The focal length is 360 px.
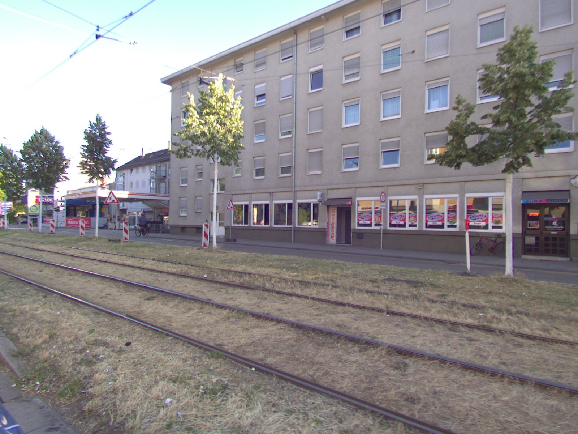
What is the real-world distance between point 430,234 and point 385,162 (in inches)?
231

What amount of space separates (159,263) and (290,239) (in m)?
14.8

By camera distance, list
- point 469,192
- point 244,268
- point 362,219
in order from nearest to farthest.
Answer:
point 244,268 < point 469,192 < point 362,219

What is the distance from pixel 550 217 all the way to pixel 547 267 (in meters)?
4.34

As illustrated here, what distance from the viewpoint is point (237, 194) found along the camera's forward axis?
93.4 feet

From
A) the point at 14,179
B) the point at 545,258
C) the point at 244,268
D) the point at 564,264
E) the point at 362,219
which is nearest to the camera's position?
the point at 244,268

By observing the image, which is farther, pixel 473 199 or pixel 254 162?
pixel 254 162

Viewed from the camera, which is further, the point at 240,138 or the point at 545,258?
the point at 545,258

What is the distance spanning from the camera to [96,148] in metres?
21.1

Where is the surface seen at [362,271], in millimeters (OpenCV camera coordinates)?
(1895, 1367, 9429)

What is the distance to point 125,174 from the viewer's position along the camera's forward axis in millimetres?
70324

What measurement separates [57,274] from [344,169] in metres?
17.4

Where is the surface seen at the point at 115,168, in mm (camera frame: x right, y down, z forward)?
(-10922, -2931, 22007)

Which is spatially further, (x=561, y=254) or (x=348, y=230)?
(x=348, y=230)

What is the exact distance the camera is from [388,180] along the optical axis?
20.9m

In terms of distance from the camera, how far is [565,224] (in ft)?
54.5

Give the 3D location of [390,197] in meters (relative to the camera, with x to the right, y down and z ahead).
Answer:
(5.80, -1.10, 21.01)

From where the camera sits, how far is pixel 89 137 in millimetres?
20934

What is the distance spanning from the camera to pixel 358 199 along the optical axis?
876 inches

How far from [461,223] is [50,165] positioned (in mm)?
29269

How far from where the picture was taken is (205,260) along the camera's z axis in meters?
11.8

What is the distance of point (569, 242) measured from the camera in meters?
16.5

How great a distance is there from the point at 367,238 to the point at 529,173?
8451 millimetres
